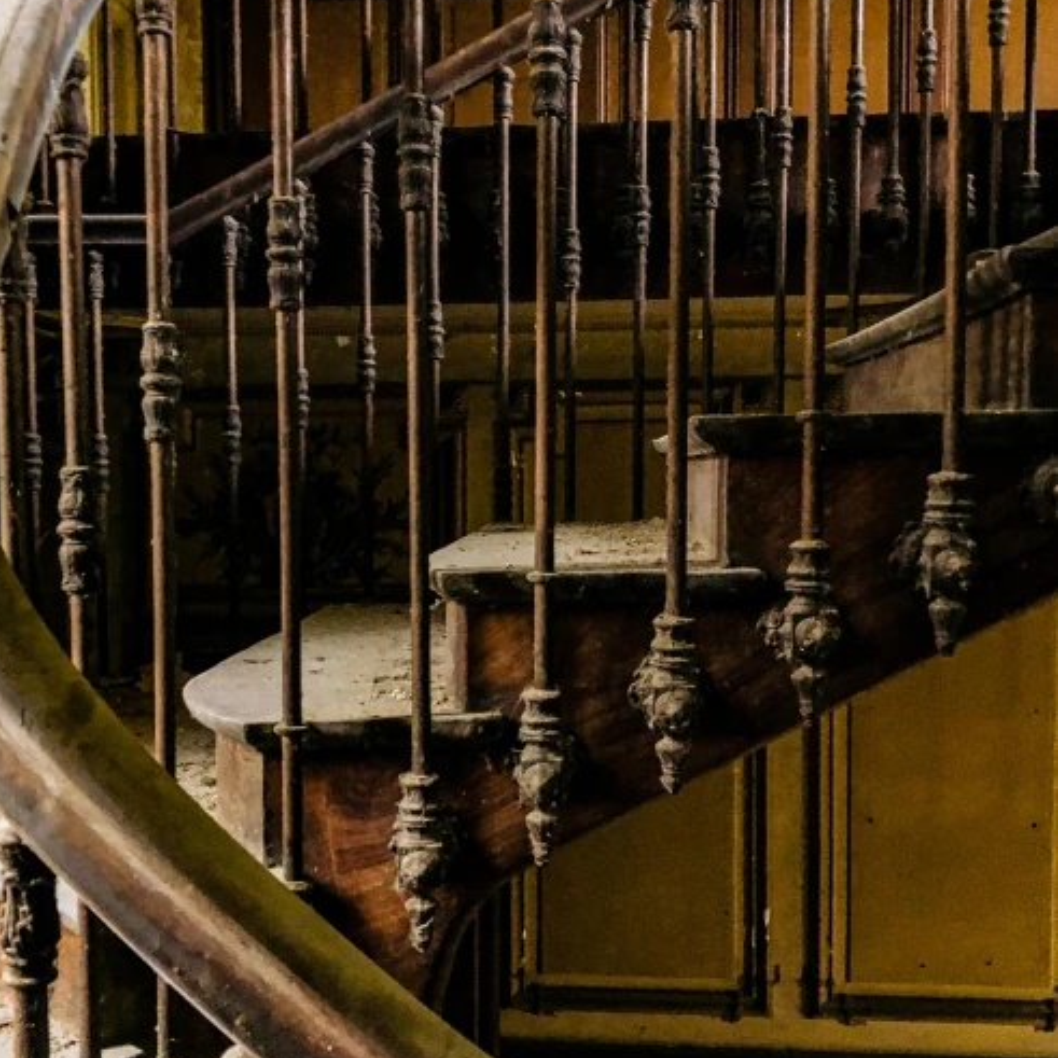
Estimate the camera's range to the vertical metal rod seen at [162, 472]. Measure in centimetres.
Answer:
110.7 centimeters.
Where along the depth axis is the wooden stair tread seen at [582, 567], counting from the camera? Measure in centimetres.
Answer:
120.5 centimeters.
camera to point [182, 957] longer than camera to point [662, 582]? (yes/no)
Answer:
No.
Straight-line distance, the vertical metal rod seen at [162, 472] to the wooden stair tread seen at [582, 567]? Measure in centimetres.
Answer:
37.6 centimeters.
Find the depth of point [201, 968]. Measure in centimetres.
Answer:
88.7 centimeters.
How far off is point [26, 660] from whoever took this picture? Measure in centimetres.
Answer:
90.3 centimeters.
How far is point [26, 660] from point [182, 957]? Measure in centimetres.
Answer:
22.3 centimeters.
